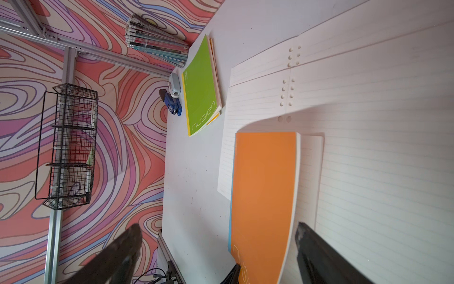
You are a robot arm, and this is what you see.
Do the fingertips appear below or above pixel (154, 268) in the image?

above

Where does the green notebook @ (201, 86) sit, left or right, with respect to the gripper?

left

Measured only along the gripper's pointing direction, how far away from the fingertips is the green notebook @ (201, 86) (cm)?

37.6

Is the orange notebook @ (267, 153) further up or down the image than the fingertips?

up

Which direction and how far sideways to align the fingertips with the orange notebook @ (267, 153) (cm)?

right by 6.8

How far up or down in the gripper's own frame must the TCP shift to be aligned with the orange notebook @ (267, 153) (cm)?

down by 3.1

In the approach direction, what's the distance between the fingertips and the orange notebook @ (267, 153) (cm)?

14.2

